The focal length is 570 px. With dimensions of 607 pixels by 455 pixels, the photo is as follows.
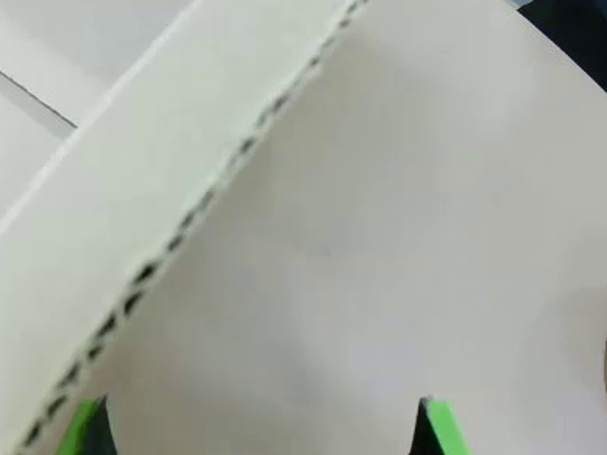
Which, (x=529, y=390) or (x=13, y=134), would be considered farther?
(x=529, y=390)

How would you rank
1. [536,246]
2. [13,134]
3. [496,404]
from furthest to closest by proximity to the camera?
[536,246] → [496,404] → [13,134]

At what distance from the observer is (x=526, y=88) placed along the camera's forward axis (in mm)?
333

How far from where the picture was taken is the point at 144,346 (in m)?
0.246

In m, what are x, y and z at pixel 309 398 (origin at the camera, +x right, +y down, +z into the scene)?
(0.004, 0.082, 0.259)

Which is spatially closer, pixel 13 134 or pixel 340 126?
pixel 13 134

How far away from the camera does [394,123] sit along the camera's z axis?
0.303m

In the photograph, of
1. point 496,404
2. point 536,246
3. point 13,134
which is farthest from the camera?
point 536,246

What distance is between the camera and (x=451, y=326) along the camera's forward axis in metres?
0.284

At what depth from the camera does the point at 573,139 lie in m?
0.333

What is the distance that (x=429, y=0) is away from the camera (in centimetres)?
33.1

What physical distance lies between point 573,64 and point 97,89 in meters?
0.309

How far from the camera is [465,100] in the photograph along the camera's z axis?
318mm

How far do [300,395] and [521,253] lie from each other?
15.0 cm

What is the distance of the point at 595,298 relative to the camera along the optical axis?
312 millimetres

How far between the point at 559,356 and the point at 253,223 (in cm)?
19.2

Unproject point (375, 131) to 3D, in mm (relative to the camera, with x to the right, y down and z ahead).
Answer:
(39, -52, 299)

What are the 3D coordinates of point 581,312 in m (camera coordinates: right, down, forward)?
(0.169, 0.049, 0.307)

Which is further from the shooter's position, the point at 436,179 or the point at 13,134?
the point at 436,179

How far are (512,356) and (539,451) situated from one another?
5.9 cm

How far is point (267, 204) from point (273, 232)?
0.57 inches

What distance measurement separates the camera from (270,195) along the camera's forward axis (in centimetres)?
27.7

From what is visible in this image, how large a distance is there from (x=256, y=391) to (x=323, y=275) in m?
0.066
